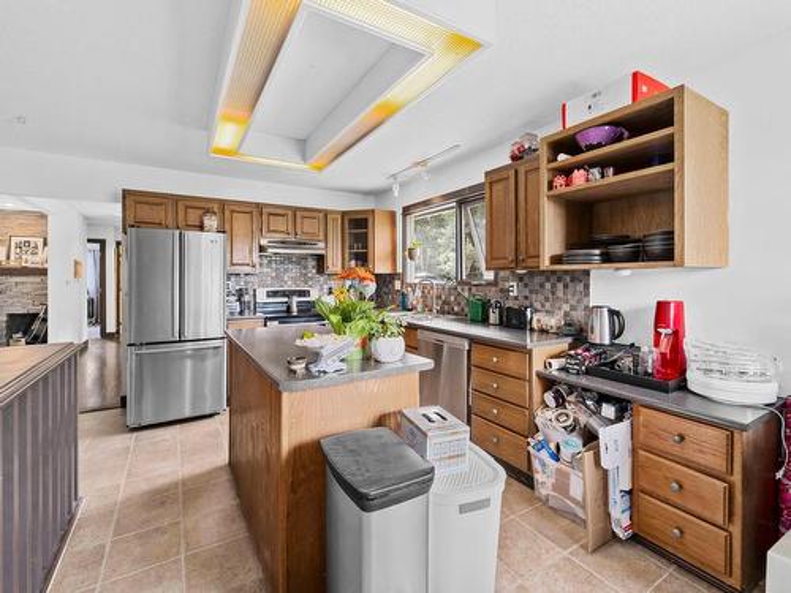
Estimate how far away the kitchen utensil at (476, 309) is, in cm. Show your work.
Edge pixels: (478, 296), (478, 323)
Actual span ≈ 26.6 cm
Span in the image = 323 − 296 = 27 px
Focal length ≈ 380 px
Distance from the camera = focal length × actual span ÷ span in the image = 380 × 26.6 ÷ 27 = 374.4 cm
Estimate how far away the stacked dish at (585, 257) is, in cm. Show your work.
Edge pixels: (560, 257), (605, 255)
Actual span ≈ 28.8 cm
Span in the image = √((605 − 560)² + (257 − 255)²) = 45 px
Distance from the camera = focal length × actual span ÷ span in the image = 380 × 28.8 ÷ 45 = 243.2 cm
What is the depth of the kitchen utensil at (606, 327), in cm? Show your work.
Edge pixels: (605, 305), (605, 344)
Actual span ≈ 25.9 cm
Span in the image = 344 − 305 = 39 px
Distance from the camera = focal length × actual span ÷ span in the image = 380 × 25.9 ÷ 39 = 252.4 cm
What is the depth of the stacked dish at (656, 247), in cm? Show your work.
Edge pixels: (641, 245), (674, 245)
Actual span ≈ 18.3 cm
Span in the image = 674 − 641 = 33 px
Distance from the camera = focal length × actual span ÷ span in the image = 380 × 18.3 ÷ 33 = 210.7 cm
